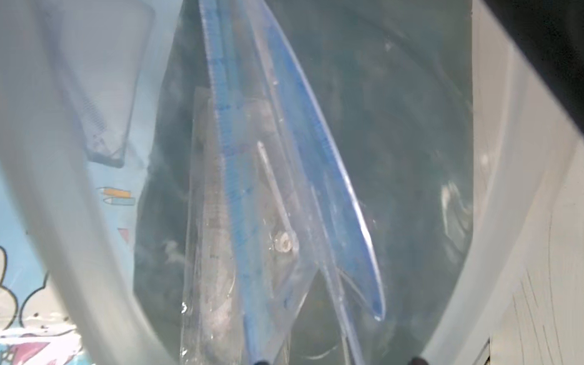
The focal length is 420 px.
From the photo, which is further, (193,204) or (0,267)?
(193,204)

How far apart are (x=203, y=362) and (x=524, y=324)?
568 mm

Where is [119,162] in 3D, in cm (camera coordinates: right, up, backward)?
(-7.6, 0.9, -19.8)

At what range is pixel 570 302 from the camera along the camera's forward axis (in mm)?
574

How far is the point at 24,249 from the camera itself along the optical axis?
173 millimetres

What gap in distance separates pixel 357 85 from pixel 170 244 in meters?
0.192

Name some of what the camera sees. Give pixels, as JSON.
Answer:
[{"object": "blue ruler", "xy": [231, 95]}]

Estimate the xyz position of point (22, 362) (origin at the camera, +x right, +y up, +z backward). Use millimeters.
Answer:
(-101, -63, -177)

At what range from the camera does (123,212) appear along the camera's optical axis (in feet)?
0.658

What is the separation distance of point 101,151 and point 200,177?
0.181 feet

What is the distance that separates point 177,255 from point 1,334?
3.01 inches

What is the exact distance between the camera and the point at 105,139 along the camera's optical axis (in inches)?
7.58

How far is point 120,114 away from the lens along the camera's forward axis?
7.73 inches

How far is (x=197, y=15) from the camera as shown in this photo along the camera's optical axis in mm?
224

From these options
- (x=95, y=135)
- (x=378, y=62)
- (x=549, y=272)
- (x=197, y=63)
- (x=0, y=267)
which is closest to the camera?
(x=0, y=267)

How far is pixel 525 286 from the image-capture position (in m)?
0.613

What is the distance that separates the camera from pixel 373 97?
14.06 inches
